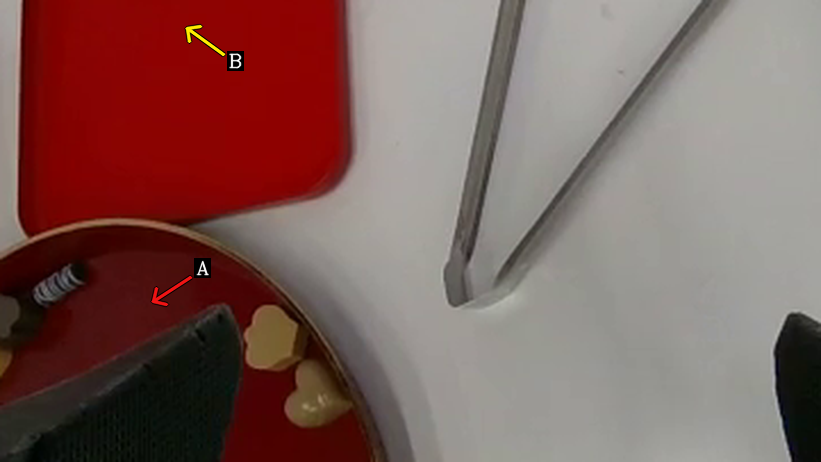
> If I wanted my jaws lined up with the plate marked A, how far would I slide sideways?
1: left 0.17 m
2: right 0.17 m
1
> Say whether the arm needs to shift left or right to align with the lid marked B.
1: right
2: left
2
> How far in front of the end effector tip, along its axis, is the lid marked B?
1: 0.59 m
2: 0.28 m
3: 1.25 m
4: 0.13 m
2
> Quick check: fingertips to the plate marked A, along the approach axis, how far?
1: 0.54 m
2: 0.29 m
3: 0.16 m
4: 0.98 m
3
